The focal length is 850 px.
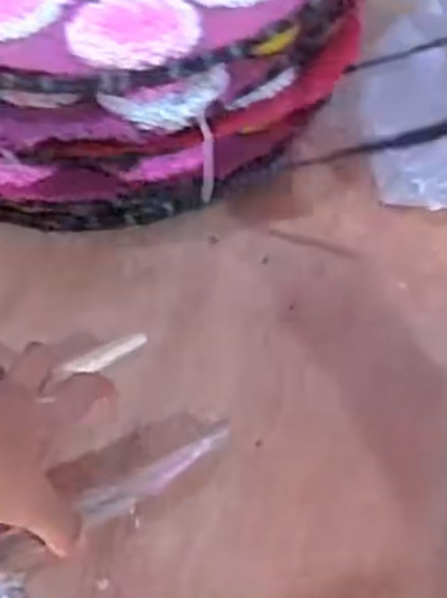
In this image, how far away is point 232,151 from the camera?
0.613 meters

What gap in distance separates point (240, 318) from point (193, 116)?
0.141m

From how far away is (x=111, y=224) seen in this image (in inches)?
23.56

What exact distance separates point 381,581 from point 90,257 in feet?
0.942

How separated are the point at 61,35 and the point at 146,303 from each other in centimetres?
18.3

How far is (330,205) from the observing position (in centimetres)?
63.1

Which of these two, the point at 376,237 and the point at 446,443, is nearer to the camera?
the point at 446,443

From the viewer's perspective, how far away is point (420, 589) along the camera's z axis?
1.549 feet

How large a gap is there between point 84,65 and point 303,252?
20.7 cm

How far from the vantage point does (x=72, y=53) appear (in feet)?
1.664

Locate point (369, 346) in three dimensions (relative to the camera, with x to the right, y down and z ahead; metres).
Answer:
(0.096, 0.031, 0.561)

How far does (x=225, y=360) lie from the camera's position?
559 millimetres

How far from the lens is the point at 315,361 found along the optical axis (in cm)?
55.8

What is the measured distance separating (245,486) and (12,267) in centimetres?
22.8

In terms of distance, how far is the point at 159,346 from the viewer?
0.559m

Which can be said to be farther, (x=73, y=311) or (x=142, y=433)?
(x=73, y=311)

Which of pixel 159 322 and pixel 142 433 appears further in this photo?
pixel 159 322

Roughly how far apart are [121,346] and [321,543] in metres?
0.160

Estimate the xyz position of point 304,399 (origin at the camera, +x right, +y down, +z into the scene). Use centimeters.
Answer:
(5.2, 6.4, 54.3)

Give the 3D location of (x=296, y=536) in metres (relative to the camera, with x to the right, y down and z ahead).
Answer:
(0.042, 0.135, 0.488)

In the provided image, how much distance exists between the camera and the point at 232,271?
0.599 meters
